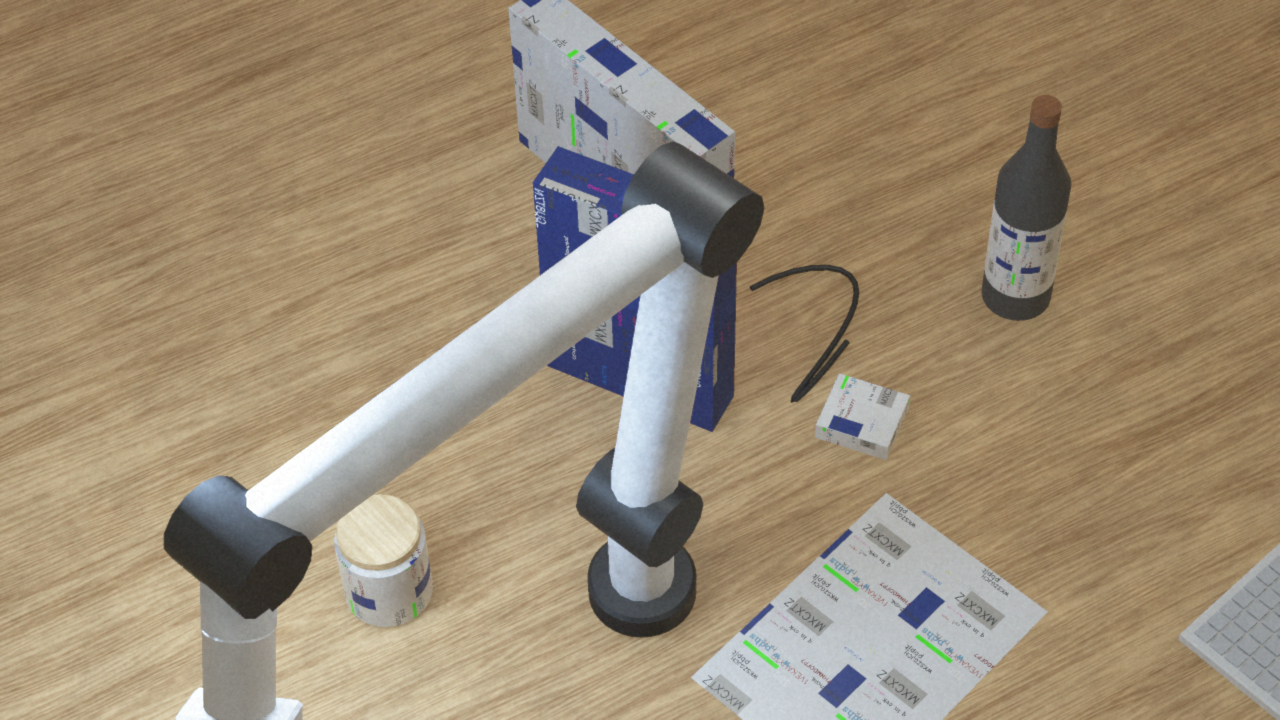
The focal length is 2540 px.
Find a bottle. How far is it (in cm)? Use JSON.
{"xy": [1028, 220], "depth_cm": 262.1}
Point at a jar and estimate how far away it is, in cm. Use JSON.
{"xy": [384, 561], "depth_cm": 244.4}
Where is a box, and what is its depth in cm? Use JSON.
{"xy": [862, 416], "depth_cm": 265.1}
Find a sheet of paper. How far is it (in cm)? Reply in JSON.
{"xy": [873, 629], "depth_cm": 252.5}
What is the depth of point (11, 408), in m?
2.707
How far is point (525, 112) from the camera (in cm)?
286.7
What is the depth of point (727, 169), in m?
2.675
